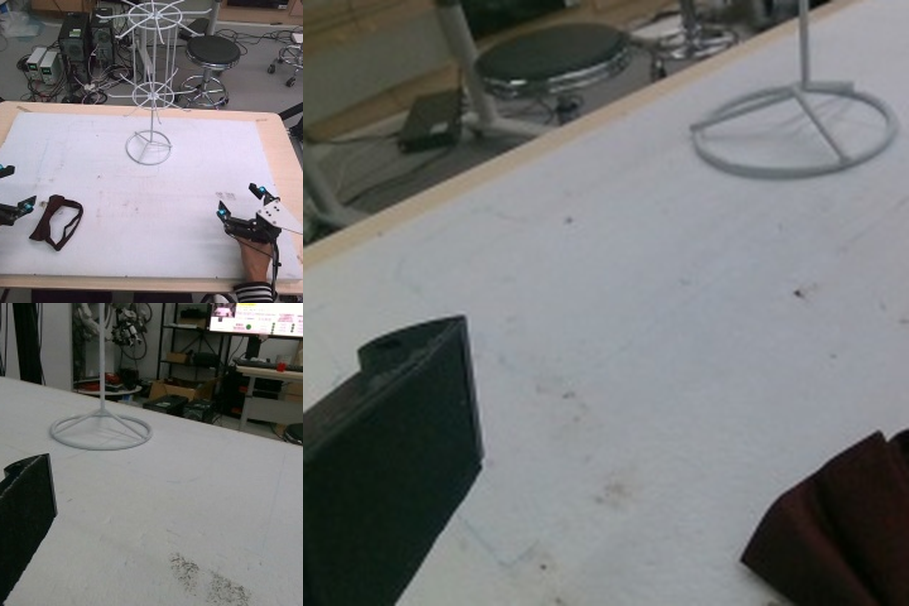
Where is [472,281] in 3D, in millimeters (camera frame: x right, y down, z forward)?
(-70, -12, 355)

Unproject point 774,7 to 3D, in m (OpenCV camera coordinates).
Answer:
(0.629, -1.106, 2.268)

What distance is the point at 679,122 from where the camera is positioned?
18.12 inches

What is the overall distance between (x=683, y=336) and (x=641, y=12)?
3.029 metres

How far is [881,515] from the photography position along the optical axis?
166mm

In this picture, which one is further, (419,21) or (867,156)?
(419,21)

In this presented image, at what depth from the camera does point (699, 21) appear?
2.470 metres

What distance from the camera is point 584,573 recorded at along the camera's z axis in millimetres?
206

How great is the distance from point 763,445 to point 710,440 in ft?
0.066

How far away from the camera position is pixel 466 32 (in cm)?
190.2

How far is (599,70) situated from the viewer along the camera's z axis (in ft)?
3.999

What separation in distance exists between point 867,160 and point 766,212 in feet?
0.268

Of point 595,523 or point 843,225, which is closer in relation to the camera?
point 595,523

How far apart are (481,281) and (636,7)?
2935 mm

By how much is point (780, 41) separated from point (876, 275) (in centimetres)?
35.1

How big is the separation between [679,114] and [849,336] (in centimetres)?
27.0

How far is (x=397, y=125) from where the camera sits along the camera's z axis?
244.3 cm

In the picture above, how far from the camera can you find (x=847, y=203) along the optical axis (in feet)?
1.102

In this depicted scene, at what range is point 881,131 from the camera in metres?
0.392

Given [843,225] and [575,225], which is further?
[575,225]

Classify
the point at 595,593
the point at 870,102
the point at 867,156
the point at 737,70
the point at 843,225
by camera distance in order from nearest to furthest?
the point at 595,593 → the point at 843,225 → the point at 867,156 → the point at 870,102 → the point at 737,70

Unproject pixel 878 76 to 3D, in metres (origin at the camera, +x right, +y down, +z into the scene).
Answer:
(0.211, -0.177, 0.459)

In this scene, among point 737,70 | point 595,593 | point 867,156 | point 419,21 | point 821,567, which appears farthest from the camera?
point 419,21
